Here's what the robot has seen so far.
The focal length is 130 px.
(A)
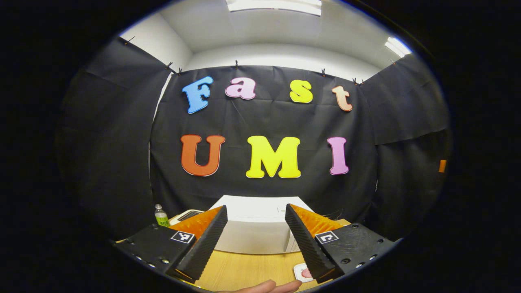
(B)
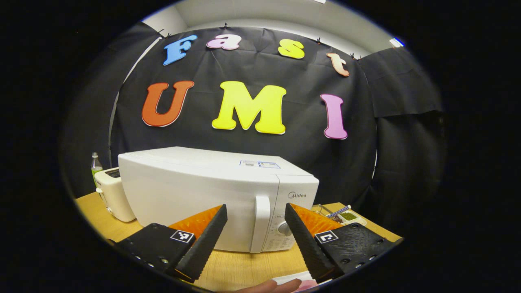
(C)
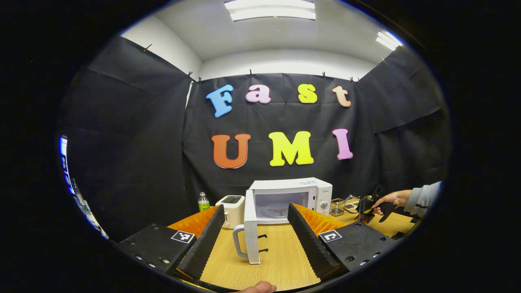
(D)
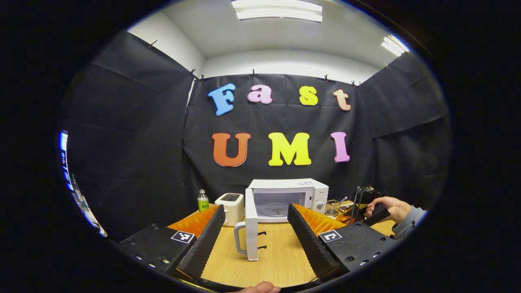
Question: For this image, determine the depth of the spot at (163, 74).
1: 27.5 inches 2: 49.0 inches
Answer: 1

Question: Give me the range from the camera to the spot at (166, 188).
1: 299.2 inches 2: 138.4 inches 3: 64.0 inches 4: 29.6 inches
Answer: 4

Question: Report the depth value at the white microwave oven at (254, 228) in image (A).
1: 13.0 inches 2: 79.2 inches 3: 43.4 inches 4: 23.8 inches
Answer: 1

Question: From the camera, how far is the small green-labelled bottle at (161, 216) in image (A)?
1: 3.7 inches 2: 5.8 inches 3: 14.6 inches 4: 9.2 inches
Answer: 3

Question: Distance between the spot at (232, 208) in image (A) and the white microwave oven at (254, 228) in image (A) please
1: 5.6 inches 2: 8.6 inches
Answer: 1

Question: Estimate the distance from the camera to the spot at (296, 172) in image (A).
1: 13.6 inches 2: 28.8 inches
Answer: 2

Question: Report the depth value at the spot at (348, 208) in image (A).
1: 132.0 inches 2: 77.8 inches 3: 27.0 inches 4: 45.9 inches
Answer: 3

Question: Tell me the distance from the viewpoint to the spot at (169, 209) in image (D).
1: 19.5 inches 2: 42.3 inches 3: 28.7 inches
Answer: 3

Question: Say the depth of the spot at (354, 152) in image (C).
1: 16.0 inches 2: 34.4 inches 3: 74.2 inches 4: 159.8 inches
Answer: 2

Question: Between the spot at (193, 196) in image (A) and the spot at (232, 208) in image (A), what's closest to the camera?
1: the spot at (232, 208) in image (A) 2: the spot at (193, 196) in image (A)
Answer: 1

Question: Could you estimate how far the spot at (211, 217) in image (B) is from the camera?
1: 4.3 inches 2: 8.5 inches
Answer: 1

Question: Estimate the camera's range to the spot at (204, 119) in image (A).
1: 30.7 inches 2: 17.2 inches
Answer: 1

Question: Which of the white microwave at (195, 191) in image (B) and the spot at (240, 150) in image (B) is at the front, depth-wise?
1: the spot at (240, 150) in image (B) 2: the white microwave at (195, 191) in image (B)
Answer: 2

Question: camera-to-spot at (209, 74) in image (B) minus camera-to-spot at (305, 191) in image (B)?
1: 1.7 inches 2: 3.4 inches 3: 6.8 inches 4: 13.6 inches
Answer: 4

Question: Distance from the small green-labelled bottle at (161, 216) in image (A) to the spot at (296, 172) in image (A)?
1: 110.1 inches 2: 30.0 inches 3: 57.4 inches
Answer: 2

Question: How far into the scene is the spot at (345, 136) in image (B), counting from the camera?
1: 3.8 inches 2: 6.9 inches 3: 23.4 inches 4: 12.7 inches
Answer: 3

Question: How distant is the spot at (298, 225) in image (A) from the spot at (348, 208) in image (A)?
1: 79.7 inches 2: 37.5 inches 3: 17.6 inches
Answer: 2

